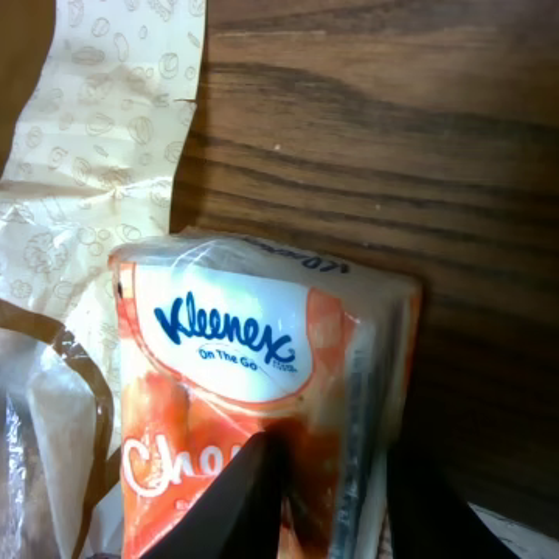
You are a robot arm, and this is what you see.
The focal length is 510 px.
Question: Which thirds line would the bag located at (22, 107) have to cross the centre of the frame to reach: right or left?
A. right
B. left
Answer: A

Question: Which vertical edge of the frame is the closest one to the bag located at (22, 107), right or left?
A. left
B. right
Answer: A

